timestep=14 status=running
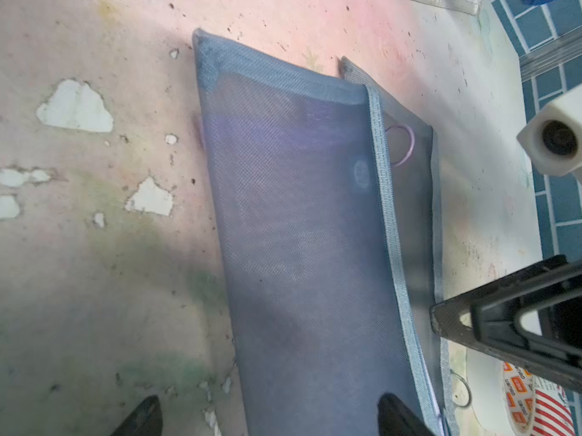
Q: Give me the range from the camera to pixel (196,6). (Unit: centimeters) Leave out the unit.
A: 13.1
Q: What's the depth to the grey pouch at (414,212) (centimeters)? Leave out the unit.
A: 23.0
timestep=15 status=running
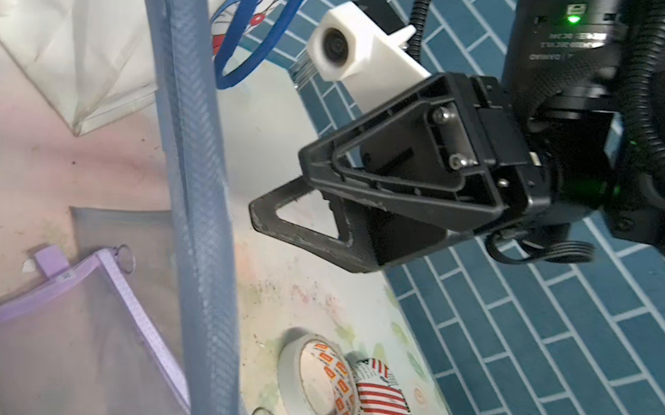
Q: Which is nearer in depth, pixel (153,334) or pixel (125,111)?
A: pixel (153,334)
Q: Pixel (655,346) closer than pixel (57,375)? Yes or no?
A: No
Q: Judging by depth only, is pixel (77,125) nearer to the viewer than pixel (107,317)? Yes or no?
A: No
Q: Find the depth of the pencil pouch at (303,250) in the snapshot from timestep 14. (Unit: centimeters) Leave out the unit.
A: 14.1
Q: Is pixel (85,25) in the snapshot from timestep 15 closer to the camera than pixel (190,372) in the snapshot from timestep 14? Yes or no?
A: No
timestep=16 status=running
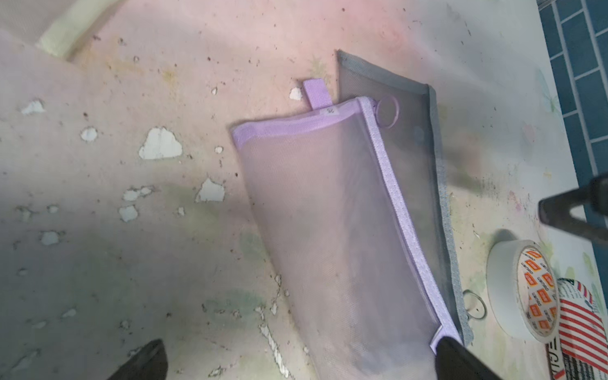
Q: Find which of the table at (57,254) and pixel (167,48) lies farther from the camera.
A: pixel (167,48)
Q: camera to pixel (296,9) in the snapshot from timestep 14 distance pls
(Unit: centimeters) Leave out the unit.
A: 17.6
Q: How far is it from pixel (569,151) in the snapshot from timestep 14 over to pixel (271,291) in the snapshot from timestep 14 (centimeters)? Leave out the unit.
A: 14.8
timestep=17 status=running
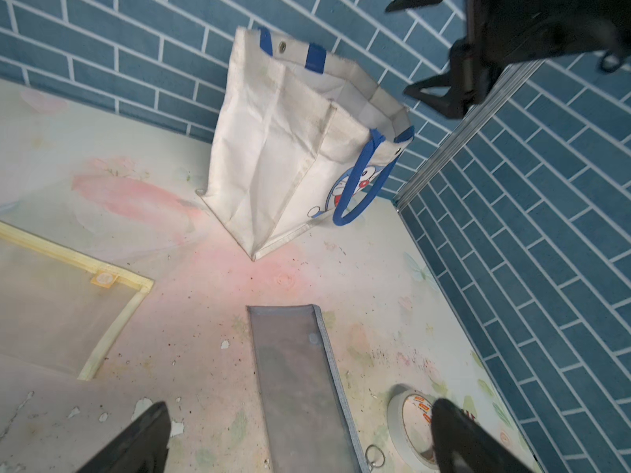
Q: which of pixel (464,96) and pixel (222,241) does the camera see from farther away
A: pixel (222,241)
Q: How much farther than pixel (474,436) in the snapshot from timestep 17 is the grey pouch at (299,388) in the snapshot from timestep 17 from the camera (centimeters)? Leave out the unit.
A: 26.0
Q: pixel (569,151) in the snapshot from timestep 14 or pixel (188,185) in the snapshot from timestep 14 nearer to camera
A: pixel (188,185) in the snapshot from timestep 14
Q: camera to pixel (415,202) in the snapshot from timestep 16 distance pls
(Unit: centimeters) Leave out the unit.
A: 24.5
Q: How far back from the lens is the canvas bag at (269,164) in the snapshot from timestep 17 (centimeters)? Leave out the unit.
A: 36.7
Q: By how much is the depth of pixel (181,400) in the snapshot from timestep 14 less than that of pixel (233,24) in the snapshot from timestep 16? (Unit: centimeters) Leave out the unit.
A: 8.9
